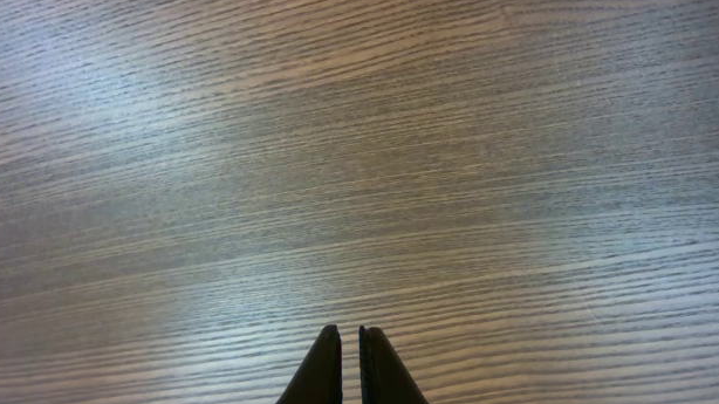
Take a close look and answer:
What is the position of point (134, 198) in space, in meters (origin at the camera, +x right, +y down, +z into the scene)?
(-0.126, -0.002, 0.210)

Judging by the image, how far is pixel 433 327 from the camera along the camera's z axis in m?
0.22

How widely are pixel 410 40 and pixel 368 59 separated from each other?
21 mm

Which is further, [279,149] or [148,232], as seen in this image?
[148,232]

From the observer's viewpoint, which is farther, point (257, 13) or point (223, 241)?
point (223, 241)

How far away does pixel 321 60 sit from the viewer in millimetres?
181

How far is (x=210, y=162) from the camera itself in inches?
7.91

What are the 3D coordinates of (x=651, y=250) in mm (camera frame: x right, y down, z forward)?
(155, 25, 200)

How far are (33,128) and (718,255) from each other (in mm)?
370

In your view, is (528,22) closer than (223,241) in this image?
Yes

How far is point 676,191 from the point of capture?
0.19 metres

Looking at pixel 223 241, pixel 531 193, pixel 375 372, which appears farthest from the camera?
pixel 223 241

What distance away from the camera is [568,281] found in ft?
0.68

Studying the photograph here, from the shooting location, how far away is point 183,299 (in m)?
0.23

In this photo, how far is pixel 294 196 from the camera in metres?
0.20

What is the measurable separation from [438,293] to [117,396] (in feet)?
0.76

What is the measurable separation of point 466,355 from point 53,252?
0.840ft

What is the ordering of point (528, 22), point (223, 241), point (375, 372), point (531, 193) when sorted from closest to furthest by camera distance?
point (375, 372), point (528, 22), point (531, 193), point (223, 241)

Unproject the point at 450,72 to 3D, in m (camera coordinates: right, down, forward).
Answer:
(0.043, -0.061, 0.179)

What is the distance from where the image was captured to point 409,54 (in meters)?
0.18

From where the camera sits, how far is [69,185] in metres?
0.21

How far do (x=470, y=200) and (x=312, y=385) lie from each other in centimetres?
15.3

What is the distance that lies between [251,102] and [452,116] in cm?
10.0
